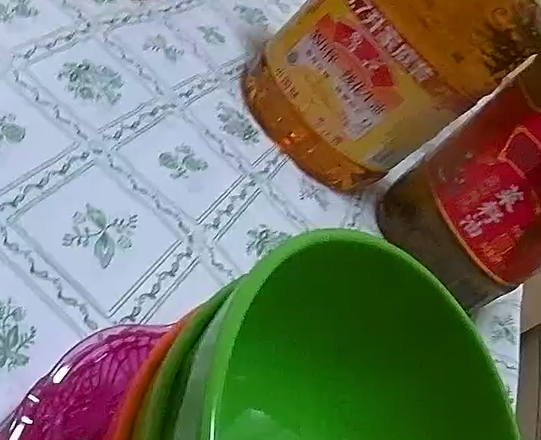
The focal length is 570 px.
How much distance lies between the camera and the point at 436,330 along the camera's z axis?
7.84 inches

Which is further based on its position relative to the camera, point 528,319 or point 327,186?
point 528,319

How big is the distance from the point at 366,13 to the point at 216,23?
0.192 m

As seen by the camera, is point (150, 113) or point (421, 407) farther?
point (150, 113)

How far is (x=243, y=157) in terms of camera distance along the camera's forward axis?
451mm

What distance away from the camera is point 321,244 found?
6.68 inches

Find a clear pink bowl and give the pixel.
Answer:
(57, 422)

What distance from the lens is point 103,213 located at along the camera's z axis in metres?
0.321

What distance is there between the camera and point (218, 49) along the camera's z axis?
0.549 m

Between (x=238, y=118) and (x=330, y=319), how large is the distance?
32.4 cm

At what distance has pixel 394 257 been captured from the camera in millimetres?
187

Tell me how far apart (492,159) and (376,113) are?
10.8 centimetres

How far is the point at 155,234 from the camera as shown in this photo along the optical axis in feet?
1.109

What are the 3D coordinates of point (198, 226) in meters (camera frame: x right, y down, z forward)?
(-0.046, 0.004, 0.367)

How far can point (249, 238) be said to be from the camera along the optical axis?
15.58 inches

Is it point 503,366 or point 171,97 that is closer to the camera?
point 171,97

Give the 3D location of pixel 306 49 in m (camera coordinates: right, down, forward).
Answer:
(0.036, -0.148, 0.482)

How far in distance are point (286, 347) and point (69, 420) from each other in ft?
0.278
